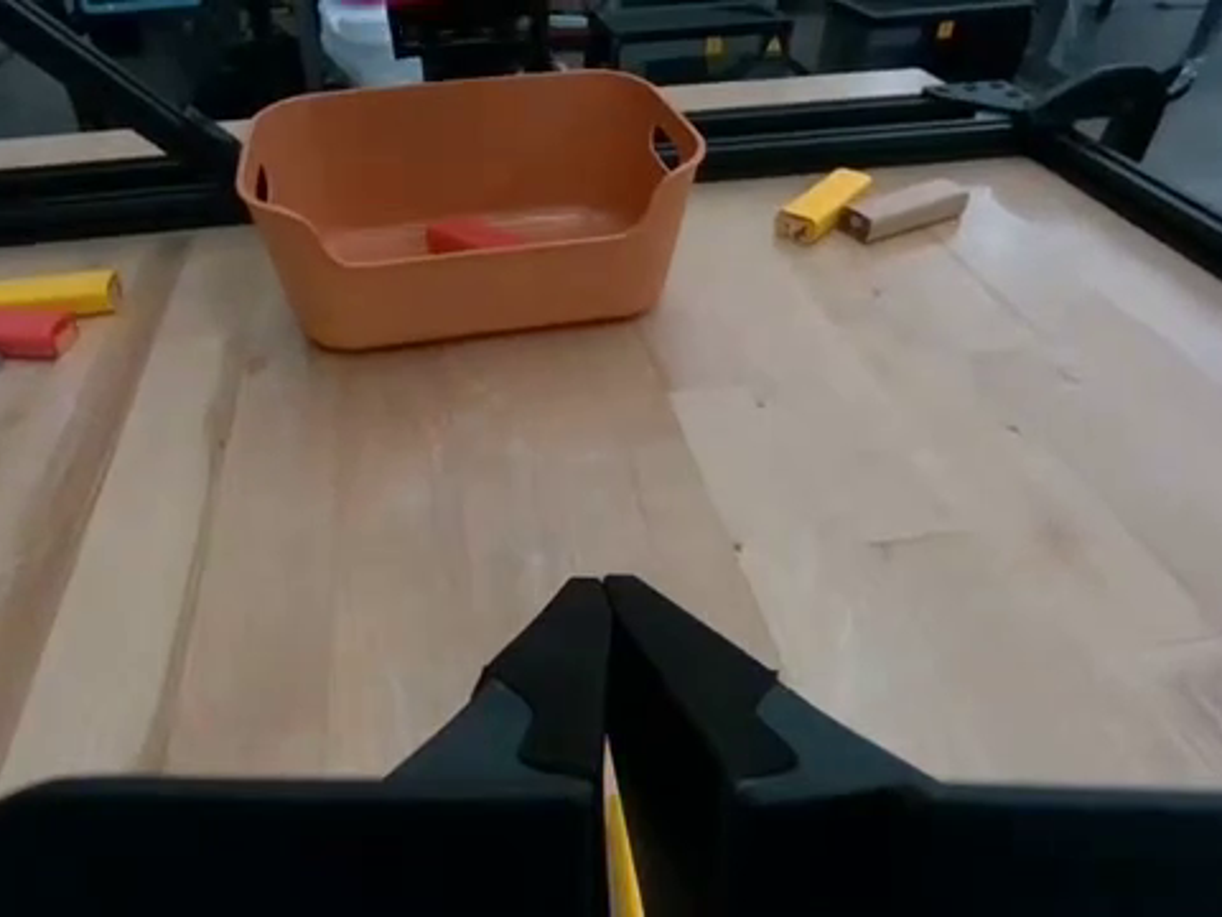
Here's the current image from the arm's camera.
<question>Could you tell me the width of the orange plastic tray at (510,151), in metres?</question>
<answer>Maybe 0.181m.</answer>
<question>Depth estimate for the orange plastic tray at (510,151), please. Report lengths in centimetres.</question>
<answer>I'd say 45.1cm.</answer>
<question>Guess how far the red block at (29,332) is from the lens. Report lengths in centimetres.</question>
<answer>Estimated at 38.8cm.</answer>
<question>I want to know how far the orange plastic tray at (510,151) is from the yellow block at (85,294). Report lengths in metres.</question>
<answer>0.233m or so.</answer>
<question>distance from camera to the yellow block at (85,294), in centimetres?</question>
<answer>Approximately 41.2cm.</answer>
